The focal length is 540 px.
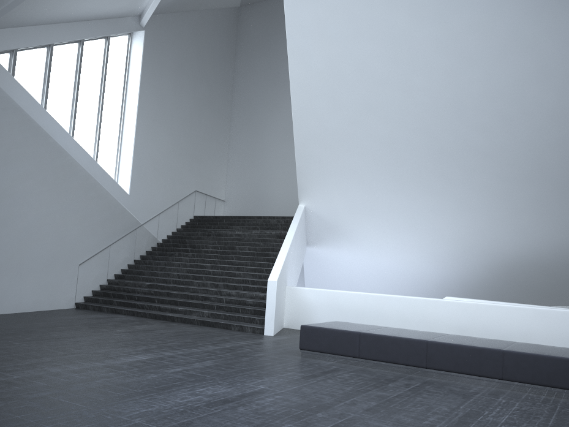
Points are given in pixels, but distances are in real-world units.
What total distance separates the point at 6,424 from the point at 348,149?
1174 cm

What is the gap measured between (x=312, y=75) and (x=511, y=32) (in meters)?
5.20

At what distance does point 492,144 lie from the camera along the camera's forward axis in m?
12.4

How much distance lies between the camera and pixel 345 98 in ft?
45.8

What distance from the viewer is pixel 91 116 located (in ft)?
57.4

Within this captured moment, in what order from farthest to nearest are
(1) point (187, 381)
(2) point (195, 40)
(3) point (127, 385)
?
1. (2) point (195, 40)
2. (1) point (187, 381)
3. (3) point (127, 385)

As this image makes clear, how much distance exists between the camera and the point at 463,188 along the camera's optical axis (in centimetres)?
1384

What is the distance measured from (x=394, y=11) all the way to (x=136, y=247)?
12.1 metres

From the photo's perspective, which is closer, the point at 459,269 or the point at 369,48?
the point at 369,48

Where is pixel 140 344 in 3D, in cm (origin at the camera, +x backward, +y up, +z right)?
(-1002, -240, -264)

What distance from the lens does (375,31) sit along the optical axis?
1205 centimetres

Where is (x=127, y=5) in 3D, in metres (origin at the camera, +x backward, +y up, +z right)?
(-16.95, 6.46, -4.87)

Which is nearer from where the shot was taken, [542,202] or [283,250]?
[542,202]

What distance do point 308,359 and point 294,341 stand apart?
7.31 feet

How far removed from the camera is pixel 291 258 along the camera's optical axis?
50.5 ft

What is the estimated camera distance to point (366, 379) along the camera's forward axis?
804cm

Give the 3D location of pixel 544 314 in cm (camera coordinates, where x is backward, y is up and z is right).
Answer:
(-1112, -208, 537)

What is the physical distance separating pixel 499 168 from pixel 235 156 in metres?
16.1

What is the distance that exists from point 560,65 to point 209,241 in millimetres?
12972

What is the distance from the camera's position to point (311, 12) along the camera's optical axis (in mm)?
12660

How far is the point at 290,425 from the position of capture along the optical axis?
5.46m

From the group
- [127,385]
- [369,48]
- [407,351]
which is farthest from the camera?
[369,48]

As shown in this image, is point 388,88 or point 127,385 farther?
point 388,88
